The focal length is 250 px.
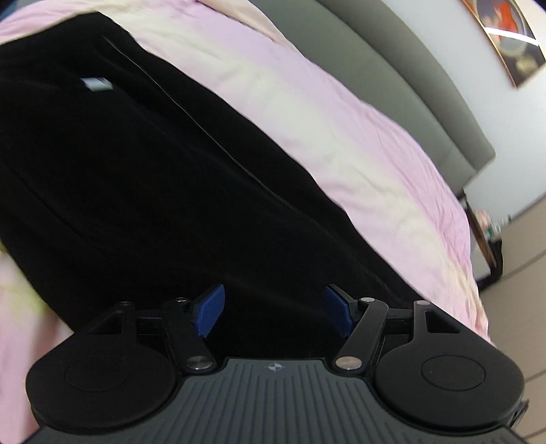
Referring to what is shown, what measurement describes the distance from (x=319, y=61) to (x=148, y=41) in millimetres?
837

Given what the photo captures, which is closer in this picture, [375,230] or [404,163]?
[375,230]

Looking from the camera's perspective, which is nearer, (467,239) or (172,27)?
(172,27)

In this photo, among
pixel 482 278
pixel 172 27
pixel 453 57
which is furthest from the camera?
pixel 482 278

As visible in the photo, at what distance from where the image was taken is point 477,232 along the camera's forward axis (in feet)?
3.88

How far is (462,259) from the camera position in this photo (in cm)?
81.7

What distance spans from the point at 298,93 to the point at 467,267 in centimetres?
93.2

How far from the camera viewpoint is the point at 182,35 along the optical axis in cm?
40.1

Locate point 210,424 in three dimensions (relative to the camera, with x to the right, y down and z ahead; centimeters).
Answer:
(-1.3, 4.1, 3.8)

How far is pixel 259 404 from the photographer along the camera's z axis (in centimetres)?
4.5

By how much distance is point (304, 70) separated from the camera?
68.2 cm

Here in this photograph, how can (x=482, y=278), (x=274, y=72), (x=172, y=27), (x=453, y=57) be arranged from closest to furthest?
1. (x=172, y=27)
2. (x=274, y=72)
3. (x=453, y=57)
4. (x=482, y=278)

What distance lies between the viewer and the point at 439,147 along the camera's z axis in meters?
1.07

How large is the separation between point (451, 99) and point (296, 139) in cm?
113.1

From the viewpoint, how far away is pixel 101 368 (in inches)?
1.87

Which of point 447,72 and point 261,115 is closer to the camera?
point 261,115

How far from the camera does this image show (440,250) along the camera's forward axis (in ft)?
2.28

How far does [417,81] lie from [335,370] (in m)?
1.33

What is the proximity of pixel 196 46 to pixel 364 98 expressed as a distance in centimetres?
84.8

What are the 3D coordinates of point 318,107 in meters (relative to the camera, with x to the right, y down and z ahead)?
(0.118, -0.304, 0.595)

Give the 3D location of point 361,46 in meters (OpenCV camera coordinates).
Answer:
(0.400, -0.812, 0.878)

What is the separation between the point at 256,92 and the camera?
0.44 m

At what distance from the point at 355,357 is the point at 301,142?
1.420 feet
